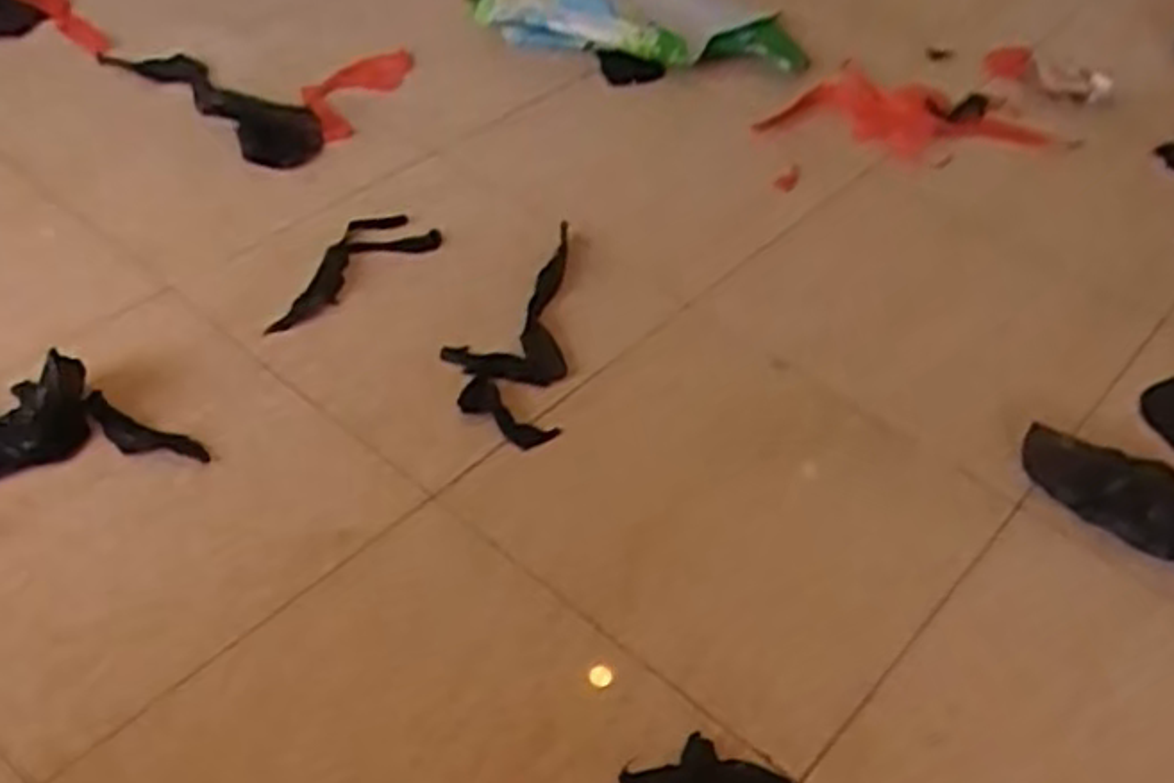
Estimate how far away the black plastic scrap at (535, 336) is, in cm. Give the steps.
Edge pixels: (561, 222), (558, 436)
Physical size: about 15.9 cm
Size in the image = sqrt((561 - 558)^2 + (436 - 222)^2) = 214 px
Focal length: about 1050 px
Distance = focal length * physical size / size in the image = 1050 * 15.9 / 214 = 78.0 cm
